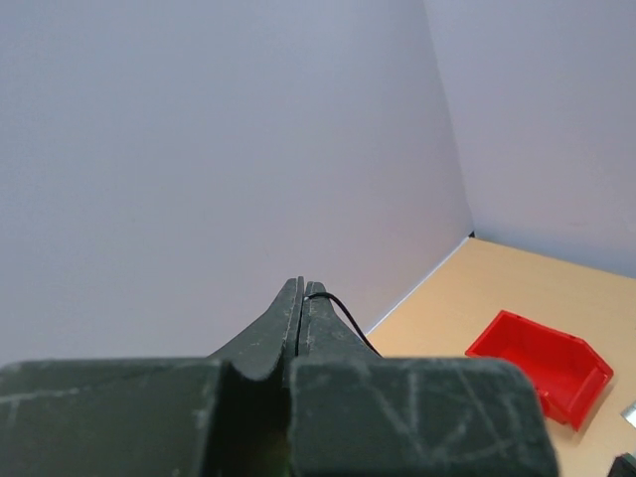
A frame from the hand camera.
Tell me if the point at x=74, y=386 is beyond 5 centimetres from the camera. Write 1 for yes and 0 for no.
0
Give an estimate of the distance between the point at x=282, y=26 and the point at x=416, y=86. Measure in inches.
roughly 12.7 inches
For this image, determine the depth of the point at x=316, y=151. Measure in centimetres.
I'd say 70.0 centimetres.
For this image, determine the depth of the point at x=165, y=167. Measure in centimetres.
It's 55.9 centimetres away.
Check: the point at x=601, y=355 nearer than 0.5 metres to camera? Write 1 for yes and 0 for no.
0
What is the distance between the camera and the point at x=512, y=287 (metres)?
The depth is 0.846 metres.
